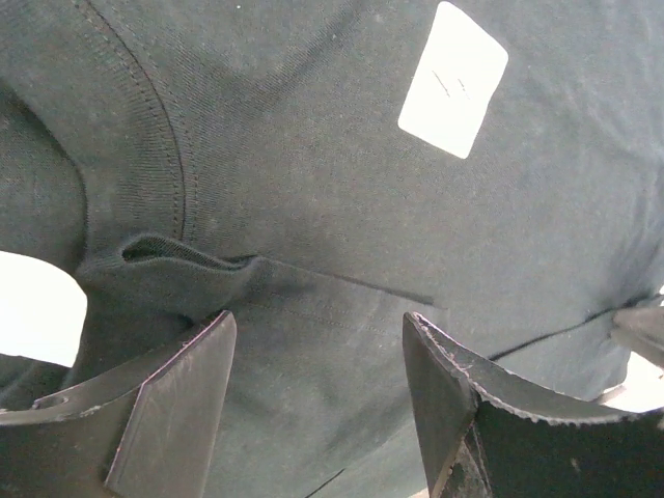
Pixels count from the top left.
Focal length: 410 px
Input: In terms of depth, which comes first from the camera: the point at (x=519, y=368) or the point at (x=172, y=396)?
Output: The point at (x=172, y=396).
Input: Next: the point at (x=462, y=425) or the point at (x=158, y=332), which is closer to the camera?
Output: The point at (x=462, y=425).
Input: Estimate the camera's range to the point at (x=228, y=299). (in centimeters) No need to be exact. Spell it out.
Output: Fourteen centimetres.
